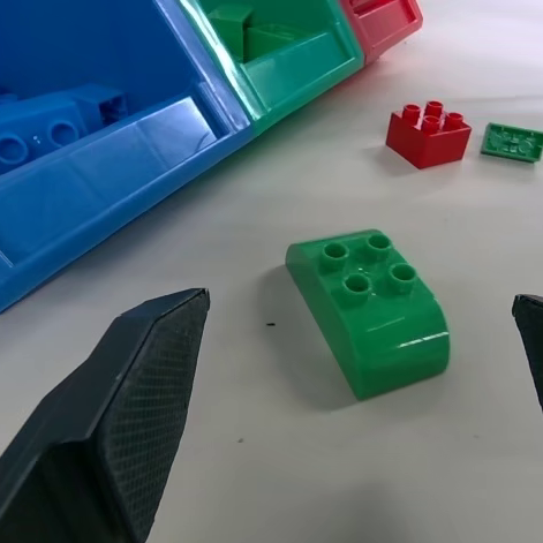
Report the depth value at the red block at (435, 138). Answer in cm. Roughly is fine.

Its depth is about 22 cm.

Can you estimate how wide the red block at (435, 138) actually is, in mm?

Around 41 mm, I'd say.

